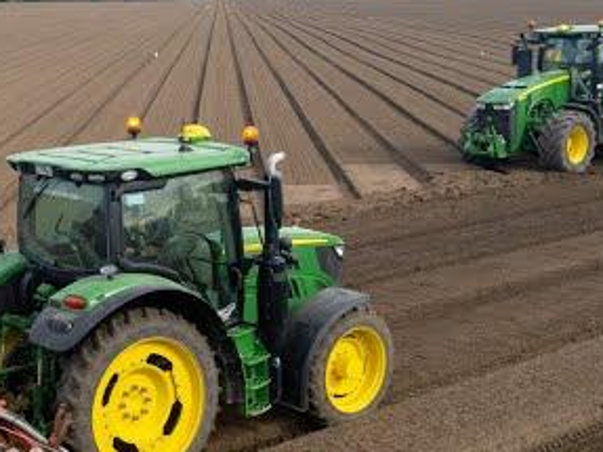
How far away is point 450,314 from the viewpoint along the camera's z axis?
9.95 metres

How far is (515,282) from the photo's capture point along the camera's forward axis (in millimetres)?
10991

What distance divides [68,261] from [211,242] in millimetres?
923

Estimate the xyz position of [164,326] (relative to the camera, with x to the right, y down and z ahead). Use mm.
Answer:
(-802, 590, 6057)

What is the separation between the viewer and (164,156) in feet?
21.4

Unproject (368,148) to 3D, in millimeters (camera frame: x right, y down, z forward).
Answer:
(1254, -1445, 19825)

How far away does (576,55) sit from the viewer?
17744 millimetres

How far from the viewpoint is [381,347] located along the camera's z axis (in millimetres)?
7447

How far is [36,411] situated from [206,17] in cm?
7276

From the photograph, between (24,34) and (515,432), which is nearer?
(515,432)

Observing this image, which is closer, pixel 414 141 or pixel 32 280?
pixel 32 280

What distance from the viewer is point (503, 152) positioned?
55.7ft

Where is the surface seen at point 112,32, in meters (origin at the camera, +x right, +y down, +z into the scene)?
(-10.38, -10.55, 57.83)

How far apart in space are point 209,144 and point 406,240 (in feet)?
20.5

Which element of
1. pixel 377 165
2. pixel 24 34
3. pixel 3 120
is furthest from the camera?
pixel 24 34

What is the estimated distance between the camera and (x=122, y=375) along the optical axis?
601 centimetres

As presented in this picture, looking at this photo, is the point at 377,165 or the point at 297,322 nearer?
the point at 297,322

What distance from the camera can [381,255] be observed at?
12.2 metres

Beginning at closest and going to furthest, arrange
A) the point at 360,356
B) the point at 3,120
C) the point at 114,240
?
1. the point at 114,240
2. the point at 360,356
3. the point at 3,120

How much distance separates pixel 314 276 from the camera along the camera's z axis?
7637mm

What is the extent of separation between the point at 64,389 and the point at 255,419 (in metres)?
1.92

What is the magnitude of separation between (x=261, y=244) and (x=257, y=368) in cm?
92

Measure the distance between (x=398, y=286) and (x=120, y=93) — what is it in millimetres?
18534
